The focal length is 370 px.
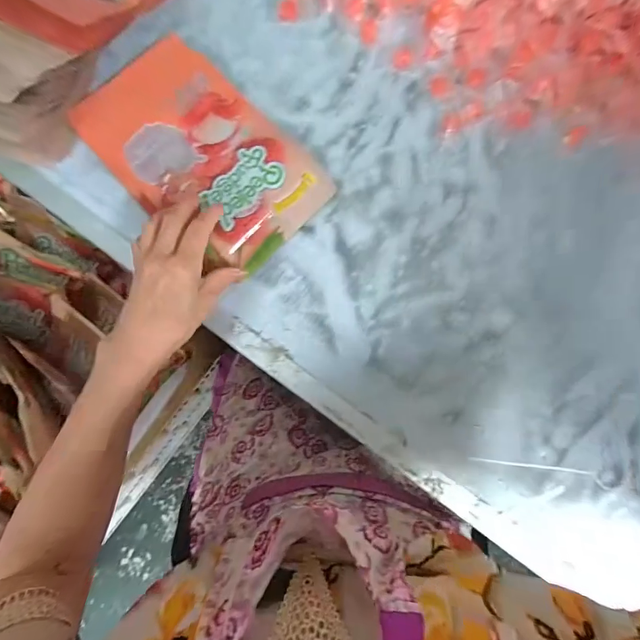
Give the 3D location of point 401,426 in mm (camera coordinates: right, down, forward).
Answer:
(86, 112, 383)

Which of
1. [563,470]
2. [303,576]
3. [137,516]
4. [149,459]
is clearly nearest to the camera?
[303,576]

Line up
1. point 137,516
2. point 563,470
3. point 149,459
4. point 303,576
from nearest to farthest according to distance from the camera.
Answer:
point 303,576, point 563,470, point 149,459, point 137,516

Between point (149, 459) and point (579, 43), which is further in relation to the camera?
point (149, 459)

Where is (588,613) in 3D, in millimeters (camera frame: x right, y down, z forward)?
(153, 168, 209)

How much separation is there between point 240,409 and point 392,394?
20.1cm

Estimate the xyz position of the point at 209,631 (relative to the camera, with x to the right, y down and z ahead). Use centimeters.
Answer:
(-6.7, 18.9, 22.2)

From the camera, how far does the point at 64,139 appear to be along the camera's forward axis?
41.6 cm

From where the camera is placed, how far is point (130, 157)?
0.40 meters

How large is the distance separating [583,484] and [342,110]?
481 mm

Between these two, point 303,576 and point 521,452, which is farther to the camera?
point 521,452

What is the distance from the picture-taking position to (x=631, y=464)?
1.212ft

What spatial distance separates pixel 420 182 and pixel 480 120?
9.6 centimetres

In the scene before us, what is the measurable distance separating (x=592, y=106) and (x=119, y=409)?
57.5cm

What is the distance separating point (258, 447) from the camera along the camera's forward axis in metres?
0.44

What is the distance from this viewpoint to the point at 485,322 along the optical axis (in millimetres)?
399

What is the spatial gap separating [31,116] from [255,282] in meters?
0.29

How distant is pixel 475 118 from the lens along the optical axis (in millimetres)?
411

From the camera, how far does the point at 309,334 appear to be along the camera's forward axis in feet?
1.31

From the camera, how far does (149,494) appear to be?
0.99m

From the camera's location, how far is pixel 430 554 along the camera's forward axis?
11.38 inches

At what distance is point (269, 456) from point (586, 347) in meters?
0.37

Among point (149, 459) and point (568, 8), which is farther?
point (149, 459)
